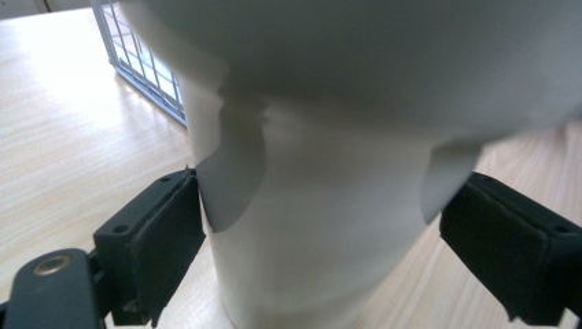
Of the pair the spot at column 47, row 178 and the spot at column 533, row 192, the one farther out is the spot at column 533, row 192.
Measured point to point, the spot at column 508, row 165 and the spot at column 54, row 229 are 14.0 inches apart.
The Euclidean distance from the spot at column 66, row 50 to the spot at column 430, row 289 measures 16.4 inches.
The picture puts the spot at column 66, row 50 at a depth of 12.9 inches.
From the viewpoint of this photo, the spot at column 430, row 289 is 6.9 inches away.
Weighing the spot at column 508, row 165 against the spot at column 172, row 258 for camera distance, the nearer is the spot at column 172, row 258.
